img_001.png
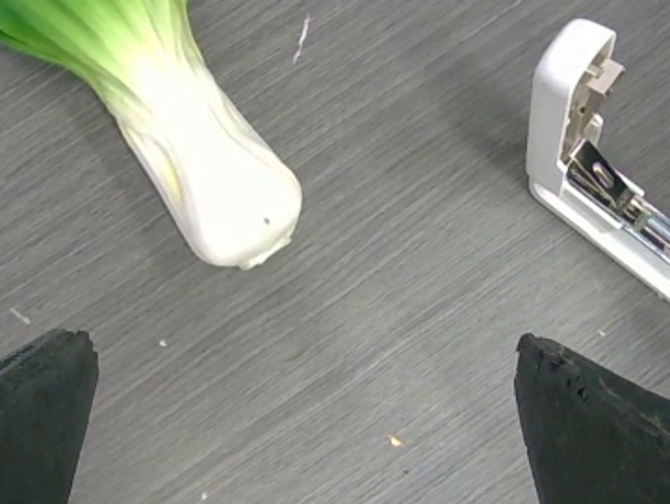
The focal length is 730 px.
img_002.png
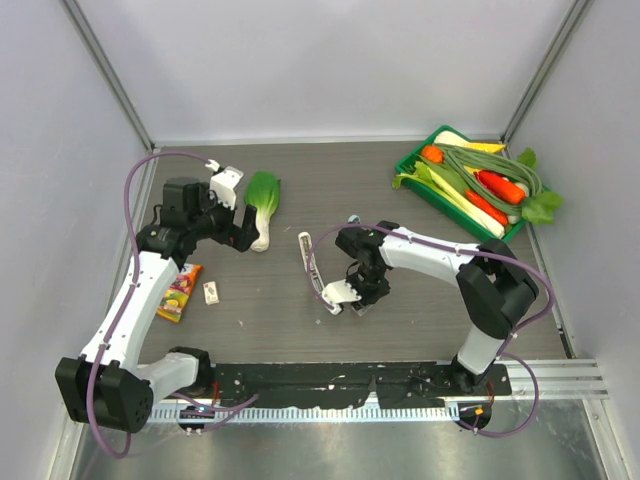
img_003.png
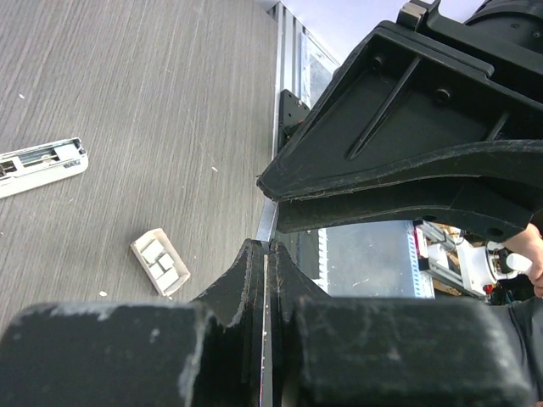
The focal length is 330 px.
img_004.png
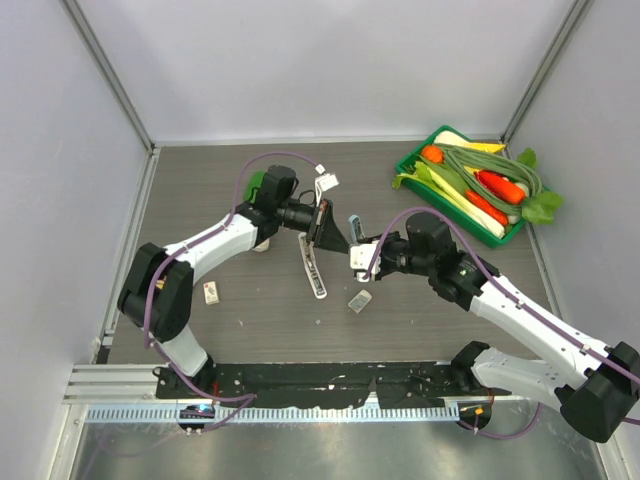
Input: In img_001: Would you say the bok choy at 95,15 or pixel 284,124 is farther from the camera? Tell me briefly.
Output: I'd go with pixel 284,124.
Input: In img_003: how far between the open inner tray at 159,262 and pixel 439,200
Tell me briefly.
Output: ~24.5 cm
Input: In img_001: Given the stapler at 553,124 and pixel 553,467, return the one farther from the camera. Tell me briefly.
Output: It's the stapler at 553,124.
